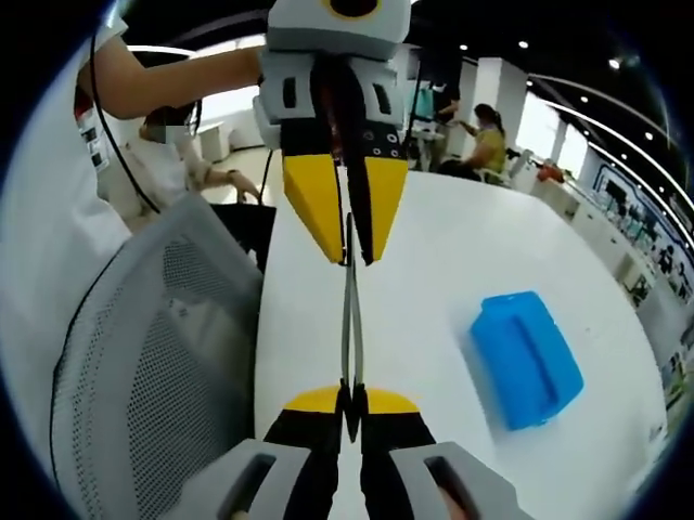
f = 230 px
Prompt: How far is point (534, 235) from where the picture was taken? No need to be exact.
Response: 20 in

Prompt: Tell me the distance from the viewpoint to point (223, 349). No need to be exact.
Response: 9 in

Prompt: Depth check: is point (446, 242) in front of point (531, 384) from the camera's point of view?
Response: no

